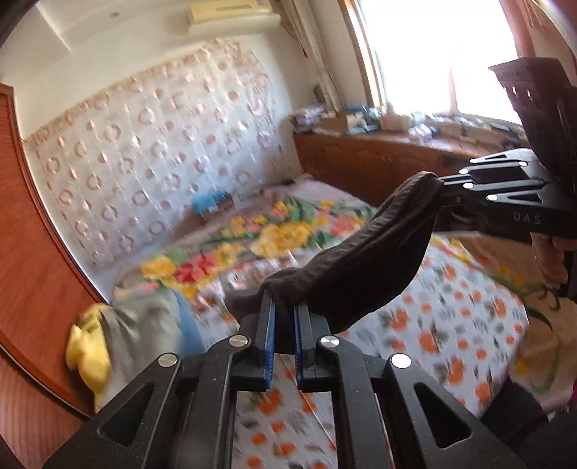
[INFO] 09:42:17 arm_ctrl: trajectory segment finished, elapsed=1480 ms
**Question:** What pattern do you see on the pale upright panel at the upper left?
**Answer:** rows of small spots

**Question:** Let me know the depth of the surface at (318, 154). No need to be exact.
**Answer:** 2.0 m

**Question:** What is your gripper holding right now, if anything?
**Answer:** The gripper is holding a dark piece of cloth.

**Question:** The spot seen at (384, 162) or the floral sheet seen at (458, 326), which one's closer?
**Answer:** The floral sheet

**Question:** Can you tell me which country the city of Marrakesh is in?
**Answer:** Morocco

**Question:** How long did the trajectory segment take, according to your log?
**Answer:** The trajectory segment took 1480 ms.

**Question:** From where this photo was taken, how far away is the surface at (132, 96)? No need to be exact.
**Answer:** 1.3 m

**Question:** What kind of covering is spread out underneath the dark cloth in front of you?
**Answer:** a floral sheet

